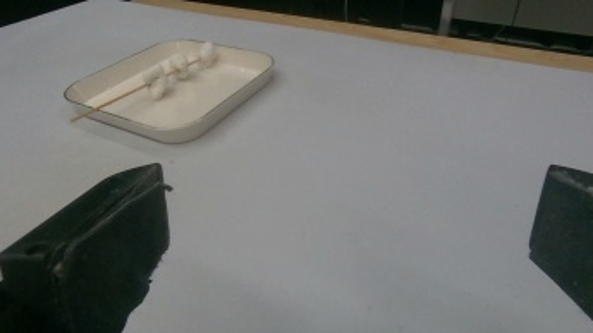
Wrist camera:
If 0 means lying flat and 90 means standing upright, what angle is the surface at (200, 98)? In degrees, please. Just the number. 1
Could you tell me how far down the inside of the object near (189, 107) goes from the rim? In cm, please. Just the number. 1.7
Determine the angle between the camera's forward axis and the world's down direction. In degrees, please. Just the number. 51
